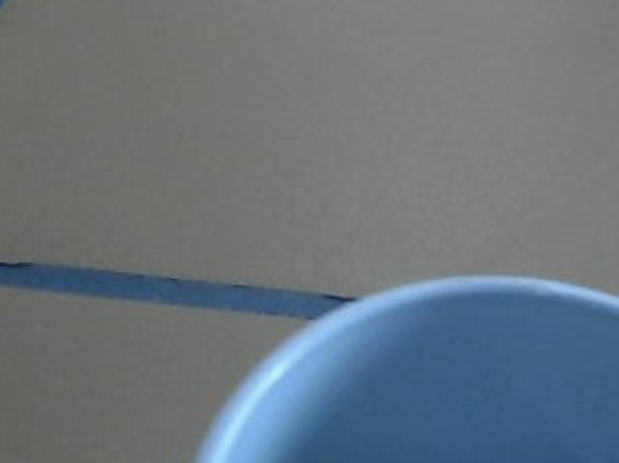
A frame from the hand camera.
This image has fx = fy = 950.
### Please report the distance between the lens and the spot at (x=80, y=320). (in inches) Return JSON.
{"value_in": 10.7}

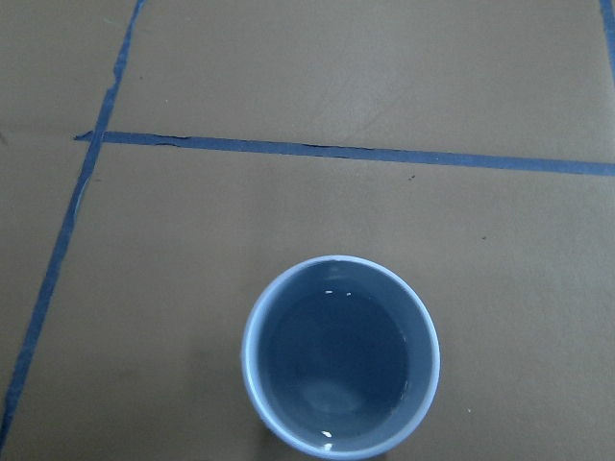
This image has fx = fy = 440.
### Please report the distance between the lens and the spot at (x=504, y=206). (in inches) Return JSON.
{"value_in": 12.2}

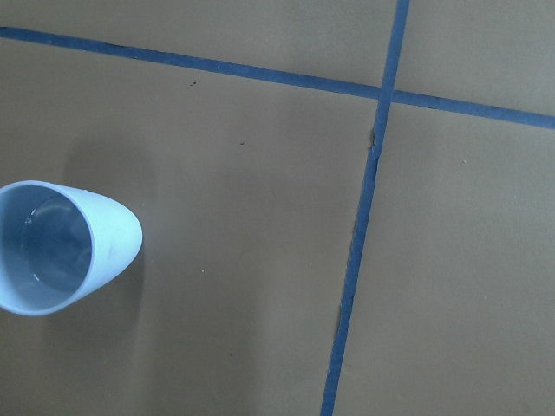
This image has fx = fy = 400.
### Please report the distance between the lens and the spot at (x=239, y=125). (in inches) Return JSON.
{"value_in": 13.2}

